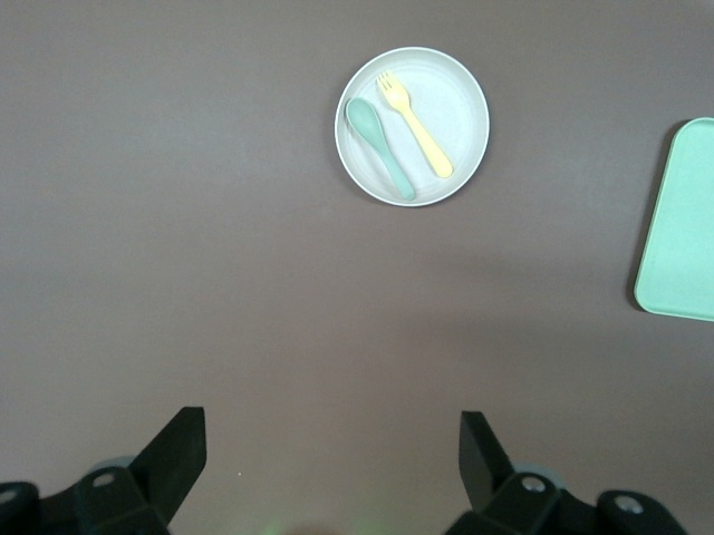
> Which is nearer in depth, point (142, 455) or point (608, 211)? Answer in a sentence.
I'd say point (142, 455).
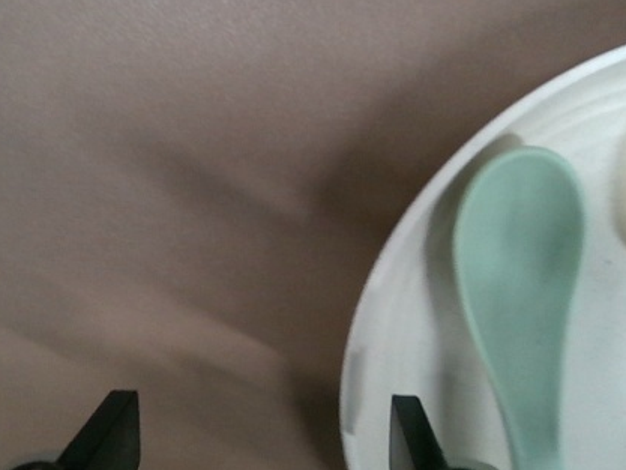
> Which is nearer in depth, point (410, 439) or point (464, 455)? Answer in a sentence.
I'd say point (410, 439).
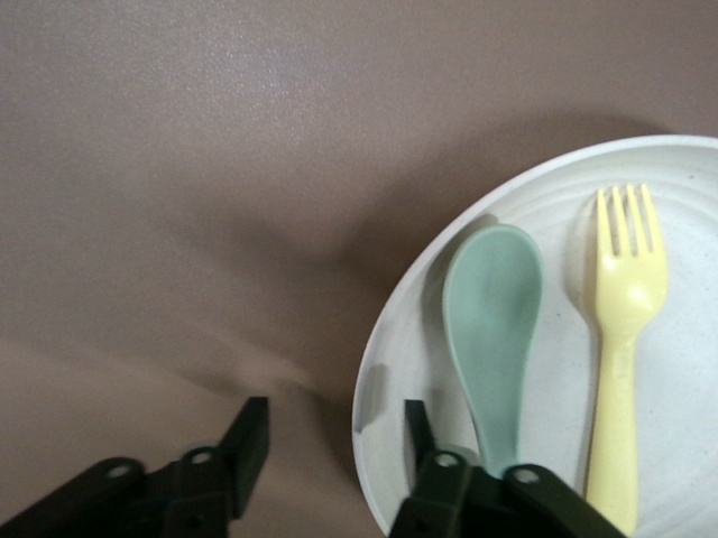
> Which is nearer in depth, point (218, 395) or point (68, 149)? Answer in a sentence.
I'd say point (68, 149).
